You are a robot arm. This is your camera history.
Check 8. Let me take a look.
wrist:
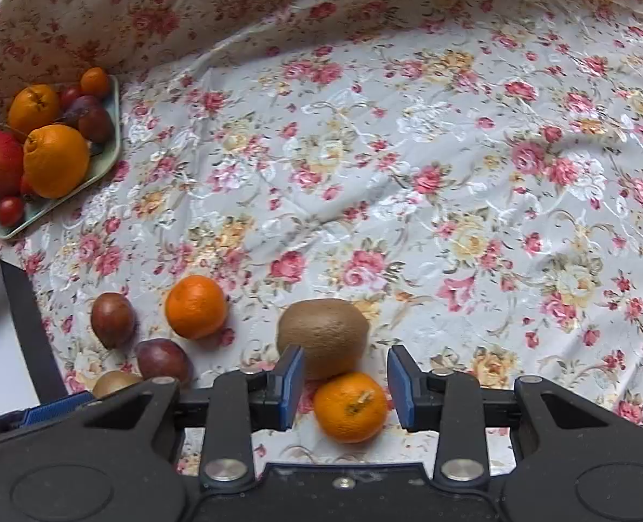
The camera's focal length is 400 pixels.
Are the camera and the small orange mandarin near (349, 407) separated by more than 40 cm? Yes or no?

No

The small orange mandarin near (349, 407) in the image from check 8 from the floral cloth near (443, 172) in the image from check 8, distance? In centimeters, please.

17.4 cm

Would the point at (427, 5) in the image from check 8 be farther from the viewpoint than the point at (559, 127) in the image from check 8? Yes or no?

Yes

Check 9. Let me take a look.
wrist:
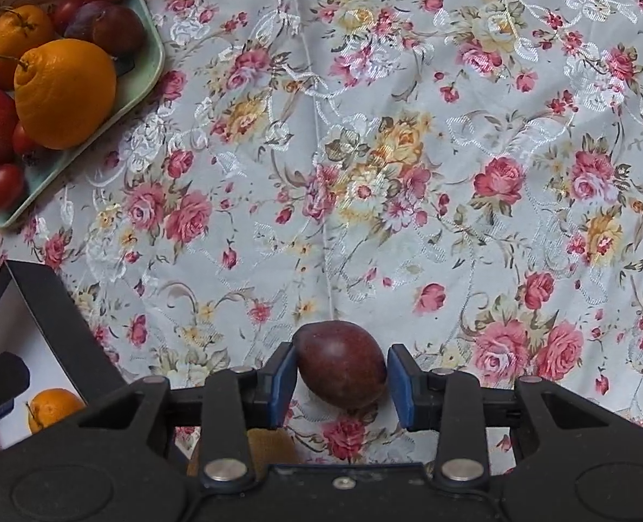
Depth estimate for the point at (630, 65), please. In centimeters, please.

16.2 cm

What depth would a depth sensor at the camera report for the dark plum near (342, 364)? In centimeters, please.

13.8 cm

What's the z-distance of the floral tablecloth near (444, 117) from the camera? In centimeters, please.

18.1 cm

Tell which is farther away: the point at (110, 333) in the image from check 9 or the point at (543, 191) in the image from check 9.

The point at (110, 333) in the image from check 9

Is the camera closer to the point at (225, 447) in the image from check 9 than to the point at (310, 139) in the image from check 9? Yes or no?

Yes

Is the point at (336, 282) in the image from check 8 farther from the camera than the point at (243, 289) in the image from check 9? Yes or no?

Yes

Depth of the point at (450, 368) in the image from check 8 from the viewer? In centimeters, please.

23.4 cm

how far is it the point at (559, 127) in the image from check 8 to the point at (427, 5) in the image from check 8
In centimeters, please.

18.0 cm

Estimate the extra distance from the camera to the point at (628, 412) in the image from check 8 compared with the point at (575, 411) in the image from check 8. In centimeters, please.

13.0 cm

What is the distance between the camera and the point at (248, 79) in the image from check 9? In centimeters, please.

20.1 cm

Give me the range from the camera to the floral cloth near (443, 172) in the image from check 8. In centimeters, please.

27.7 cm

